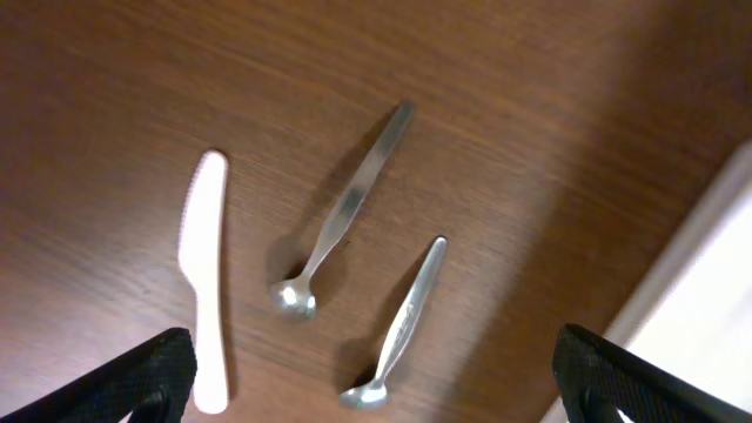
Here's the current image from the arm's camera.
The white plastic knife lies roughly 15.2 cm from the fingertips.
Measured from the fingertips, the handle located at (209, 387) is 20.4 cm away.
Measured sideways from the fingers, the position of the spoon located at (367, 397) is 0.5 cm to the left.
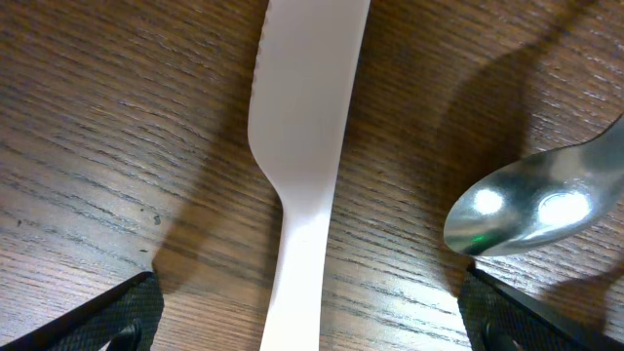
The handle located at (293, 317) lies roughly 1.5 cm from the fingertips.
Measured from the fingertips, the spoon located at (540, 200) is 6.4 cm away.
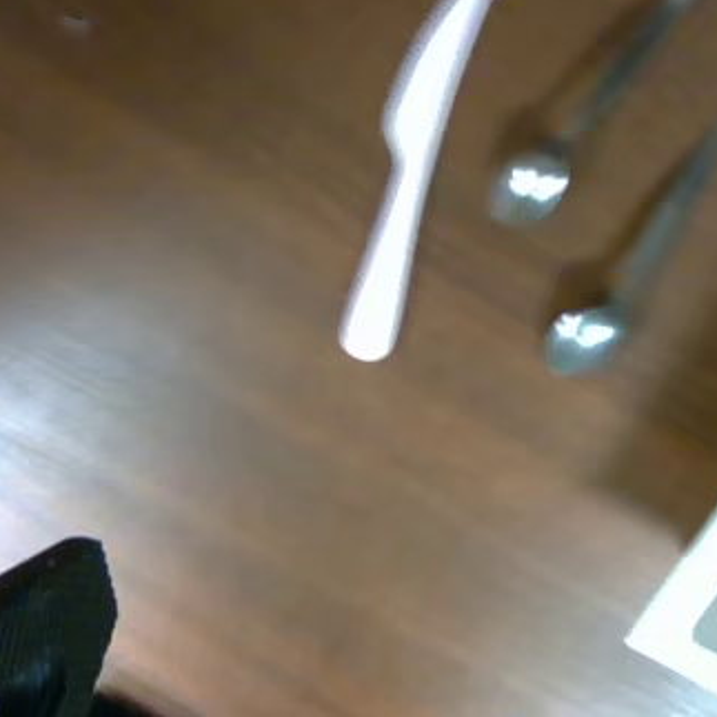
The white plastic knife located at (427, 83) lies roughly 26.2 cm from the fingertips.
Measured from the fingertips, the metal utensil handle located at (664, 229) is 25.4 cm away.
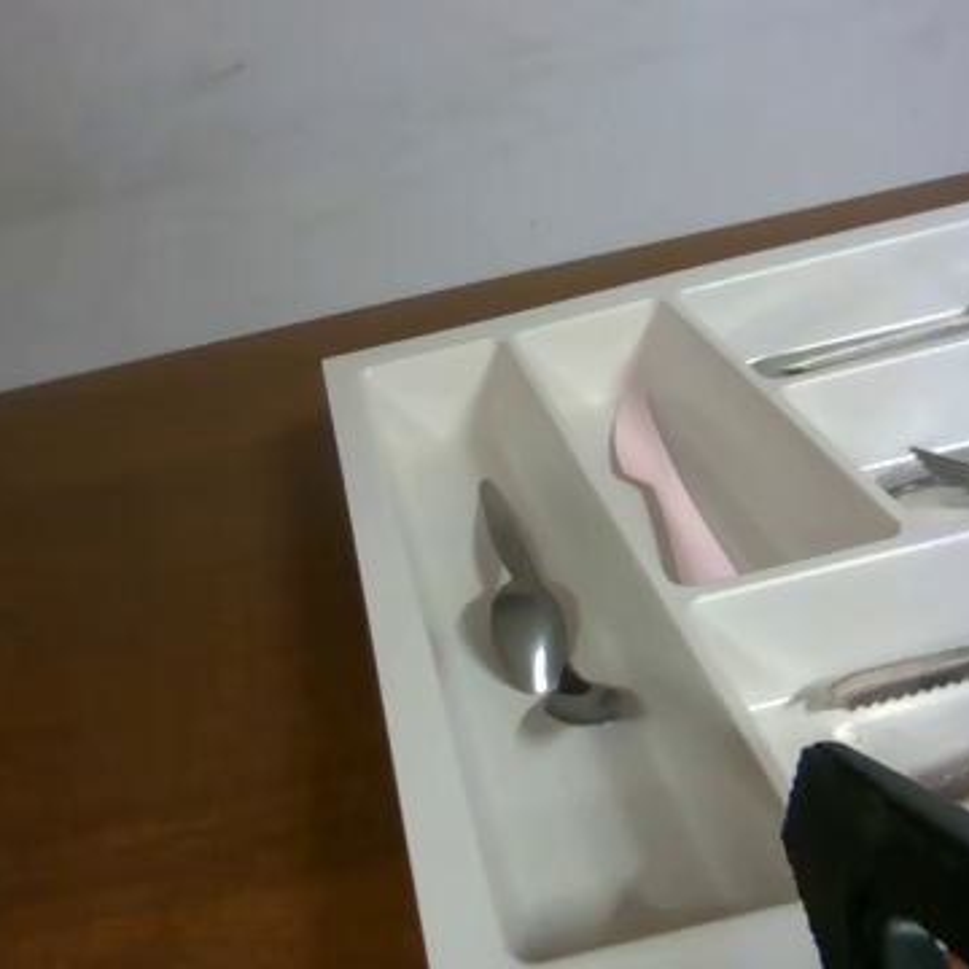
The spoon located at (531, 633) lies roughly 22.6 cm from the fingertips.
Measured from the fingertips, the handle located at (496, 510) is 30.4 cm away.
